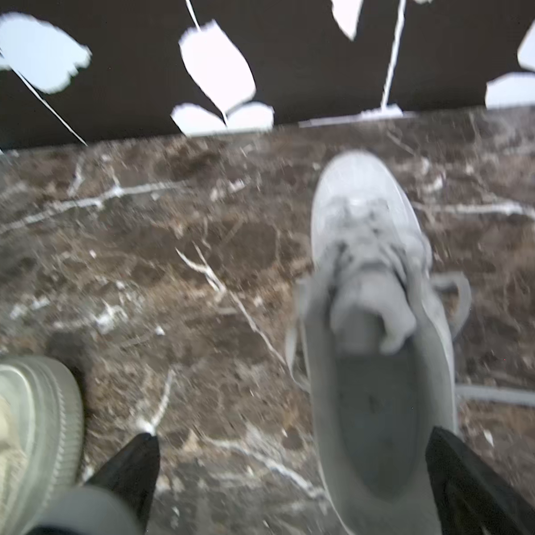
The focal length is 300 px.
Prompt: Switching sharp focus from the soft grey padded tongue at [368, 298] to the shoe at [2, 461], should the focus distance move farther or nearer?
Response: farther

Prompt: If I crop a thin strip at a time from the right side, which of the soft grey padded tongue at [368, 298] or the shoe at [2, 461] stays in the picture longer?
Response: the shoe

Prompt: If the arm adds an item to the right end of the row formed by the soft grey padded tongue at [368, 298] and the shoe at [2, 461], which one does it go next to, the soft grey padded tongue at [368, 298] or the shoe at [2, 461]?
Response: the soft grey padded tongue

